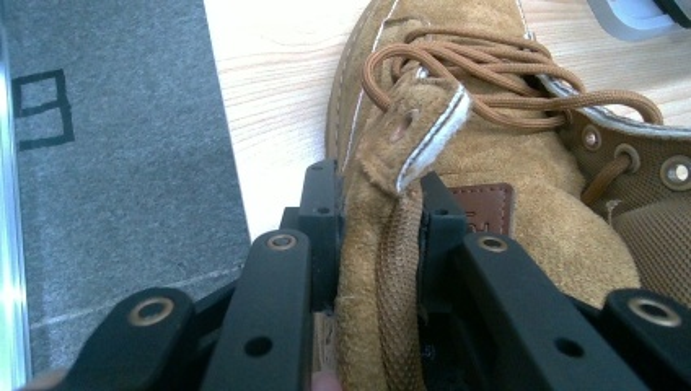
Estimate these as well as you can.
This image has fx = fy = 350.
Looking at point (462, 248) and point (48, 111), the camera sits closer to point (462, 248).
Between point (434, 202) and point (62, 253), the one lying at greater depth is point (62, 253).
The black taped square at (41, 109) lies at roughly 32.4 inches from the camera.
